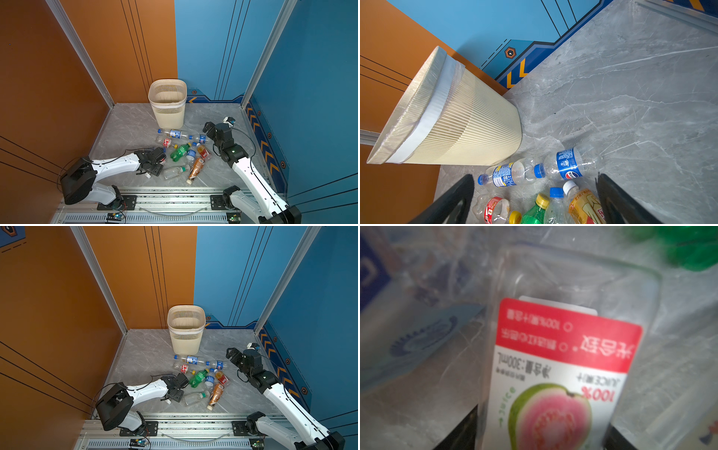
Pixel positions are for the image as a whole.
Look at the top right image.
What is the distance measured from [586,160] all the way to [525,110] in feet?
0.940

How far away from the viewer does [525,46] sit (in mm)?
499

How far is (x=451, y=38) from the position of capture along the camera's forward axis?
420mm

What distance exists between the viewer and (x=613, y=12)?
414 mm

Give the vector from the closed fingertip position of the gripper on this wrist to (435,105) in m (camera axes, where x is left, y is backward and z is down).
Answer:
(0.183, -0.141, -0.055)

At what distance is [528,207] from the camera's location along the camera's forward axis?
334 mm

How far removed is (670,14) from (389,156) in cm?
68.5

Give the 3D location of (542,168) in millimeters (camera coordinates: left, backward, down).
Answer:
(-18, -307, 136)

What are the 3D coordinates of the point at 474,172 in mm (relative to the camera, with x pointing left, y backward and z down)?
(253, -526, 249)

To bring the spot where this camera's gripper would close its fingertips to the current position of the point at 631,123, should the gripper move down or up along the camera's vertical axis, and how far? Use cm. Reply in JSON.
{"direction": "up", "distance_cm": 2.1}

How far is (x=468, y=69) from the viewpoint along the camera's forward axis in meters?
0.508

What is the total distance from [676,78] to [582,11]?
1.176ft

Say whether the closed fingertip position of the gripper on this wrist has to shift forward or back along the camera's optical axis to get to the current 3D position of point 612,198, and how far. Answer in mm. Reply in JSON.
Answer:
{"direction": "back", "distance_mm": 18}

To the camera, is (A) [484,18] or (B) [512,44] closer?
(A) [484,18]

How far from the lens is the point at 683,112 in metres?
0.231

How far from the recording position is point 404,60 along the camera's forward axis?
429 mm

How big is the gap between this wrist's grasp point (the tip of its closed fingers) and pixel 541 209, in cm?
24.0

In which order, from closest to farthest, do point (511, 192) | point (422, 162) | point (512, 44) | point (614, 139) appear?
1. point (614, 139)
2. point (422, 162)
3. point (511, 192)
4. point (512, 44)

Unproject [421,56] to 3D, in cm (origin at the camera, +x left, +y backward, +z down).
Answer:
(39.1, -43.5, -16.7)

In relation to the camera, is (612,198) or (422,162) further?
(422,162)

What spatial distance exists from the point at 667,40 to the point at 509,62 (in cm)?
48.0

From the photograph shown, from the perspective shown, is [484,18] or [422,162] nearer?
[422,162]

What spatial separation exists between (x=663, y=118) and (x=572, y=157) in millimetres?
190

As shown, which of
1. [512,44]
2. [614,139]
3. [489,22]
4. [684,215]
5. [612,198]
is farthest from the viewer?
[512,44]

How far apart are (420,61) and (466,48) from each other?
6.50 inches

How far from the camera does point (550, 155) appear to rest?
29.7 centimetres

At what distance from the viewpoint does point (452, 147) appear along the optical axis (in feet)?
0.944
